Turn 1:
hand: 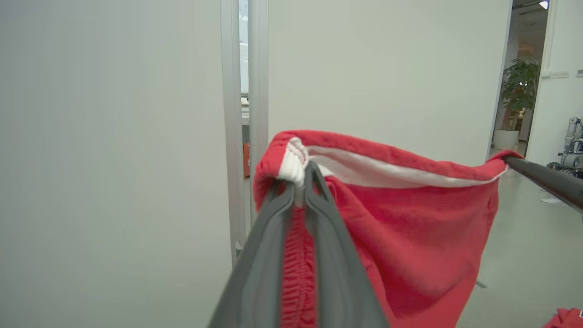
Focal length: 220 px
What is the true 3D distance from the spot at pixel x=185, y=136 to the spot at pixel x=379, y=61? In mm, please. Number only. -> 487
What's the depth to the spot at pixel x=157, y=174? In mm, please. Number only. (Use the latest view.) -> 380
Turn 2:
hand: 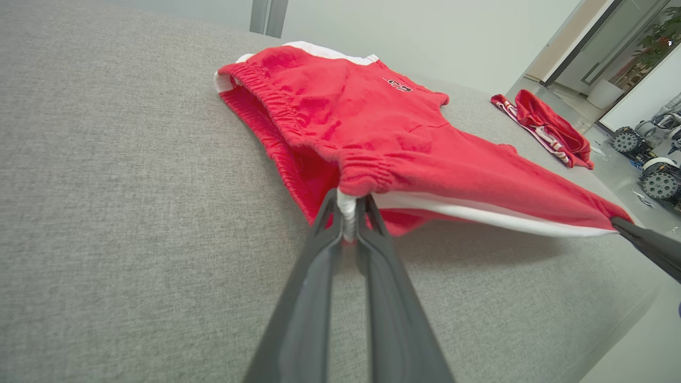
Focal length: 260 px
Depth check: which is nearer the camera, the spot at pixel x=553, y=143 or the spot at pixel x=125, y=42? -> spot at pixel x=125, y=42
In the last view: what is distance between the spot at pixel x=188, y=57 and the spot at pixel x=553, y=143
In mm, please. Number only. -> 555
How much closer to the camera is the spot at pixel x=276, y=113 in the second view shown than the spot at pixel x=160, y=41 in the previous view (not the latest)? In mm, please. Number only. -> 170
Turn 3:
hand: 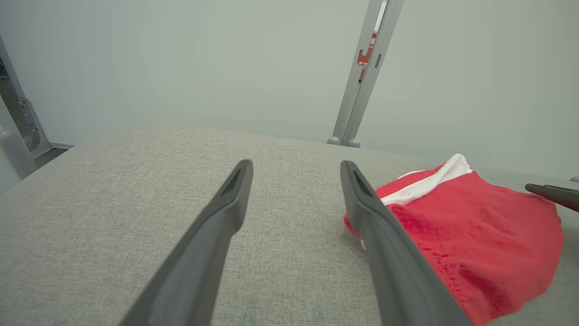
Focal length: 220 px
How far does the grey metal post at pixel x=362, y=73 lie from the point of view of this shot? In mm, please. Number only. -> 613
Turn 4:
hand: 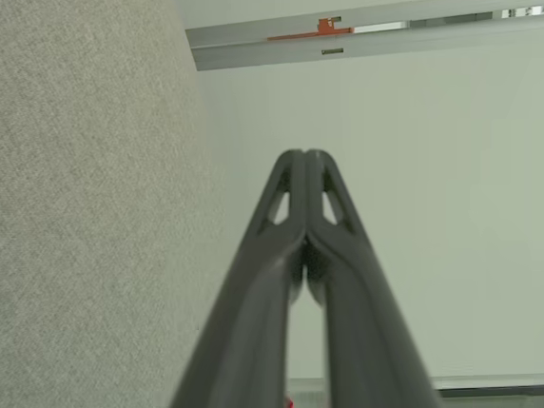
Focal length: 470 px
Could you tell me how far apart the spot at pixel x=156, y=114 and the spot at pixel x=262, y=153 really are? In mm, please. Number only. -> 537
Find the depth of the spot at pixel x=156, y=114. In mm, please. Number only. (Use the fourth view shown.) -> 331
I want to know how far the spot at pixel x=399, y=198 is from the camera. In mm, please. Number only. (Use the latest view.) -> 895
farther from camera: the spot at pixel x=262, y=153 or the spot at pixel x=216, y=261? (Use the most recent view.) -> spot at pixel x=262, y=153
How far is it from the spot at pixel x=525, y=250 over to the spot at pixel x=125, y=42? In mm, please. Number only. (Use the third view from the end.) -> 406
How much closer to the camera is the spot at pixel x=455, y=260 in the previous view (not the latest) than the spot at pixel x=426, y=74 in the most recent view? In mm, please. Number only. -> 570
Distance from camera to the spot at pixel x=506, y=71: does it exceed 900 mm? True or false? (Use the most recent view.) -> False
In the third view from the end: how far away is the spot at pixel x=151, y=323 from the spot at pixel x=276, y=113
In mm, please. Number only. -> 135
